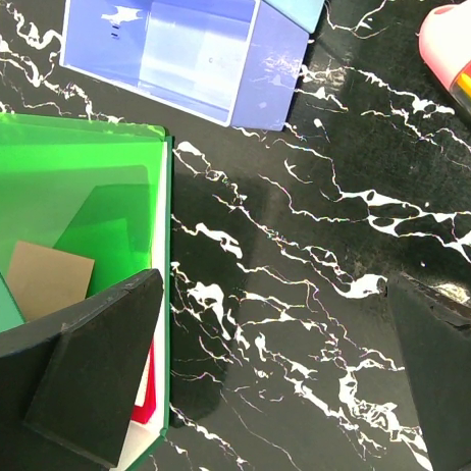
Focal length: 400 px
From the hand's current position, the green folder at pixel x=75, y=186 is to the left.
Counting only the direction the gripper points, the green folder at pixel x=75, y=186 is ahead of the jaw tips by 22.1 centimeters.
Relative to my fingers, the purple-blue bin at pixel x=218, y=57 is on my left.
